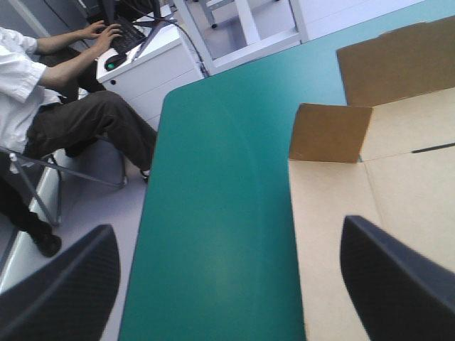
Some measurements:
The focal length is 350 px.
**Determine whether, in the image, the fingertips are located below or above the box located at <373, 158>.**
Below

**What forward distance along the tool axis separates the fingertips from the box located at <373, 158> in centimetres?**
31.0 cm

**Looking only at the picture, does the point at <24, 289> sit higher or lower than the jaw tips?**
Lower

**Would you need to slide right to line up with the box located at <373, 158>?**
Yes

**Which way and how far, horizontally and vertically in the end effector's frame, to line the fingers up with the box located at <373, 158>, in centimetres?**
Right by 18.8 cm and down by 9.1 cm

